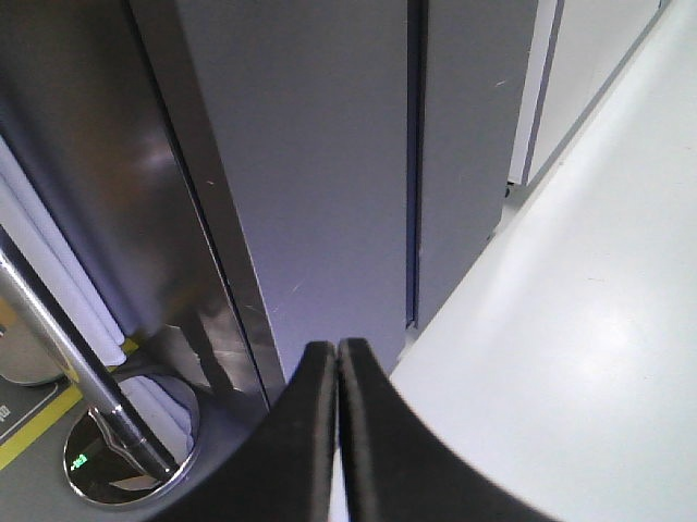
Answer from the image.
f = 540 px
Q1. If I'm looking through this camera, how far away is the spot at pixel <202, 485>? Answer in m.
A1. 0.065m

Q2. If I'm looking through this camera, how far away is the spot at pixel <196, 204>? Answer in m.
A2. 0.612m

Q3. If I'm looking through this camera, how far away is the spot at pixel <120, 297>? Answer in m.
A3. 0.847m

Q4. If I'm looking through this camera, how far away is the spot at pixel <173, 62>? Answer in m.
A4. 0.505m

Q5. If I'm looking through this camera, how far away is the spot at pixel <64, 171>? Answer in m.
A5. 0.638m

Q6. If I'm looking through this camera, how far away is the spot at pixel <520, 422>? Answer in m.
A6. 1.154m

